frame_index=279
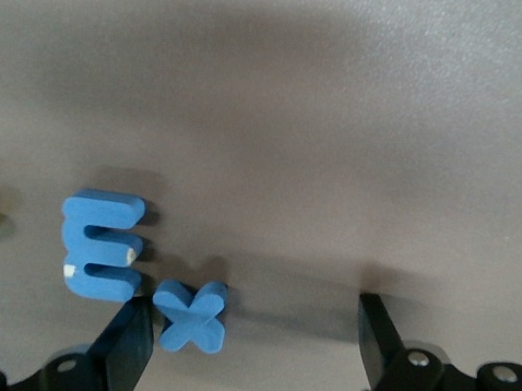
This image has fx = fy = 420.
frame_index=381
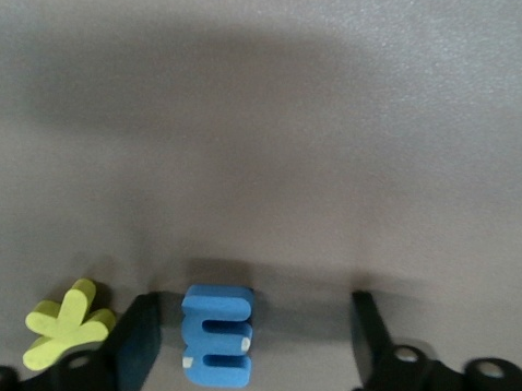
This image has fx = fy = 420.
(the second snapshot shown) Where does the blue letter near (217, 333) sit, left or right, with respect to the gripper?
left
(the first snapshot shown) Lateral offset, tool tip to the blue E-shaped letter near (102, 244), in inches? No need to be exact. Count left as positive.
2
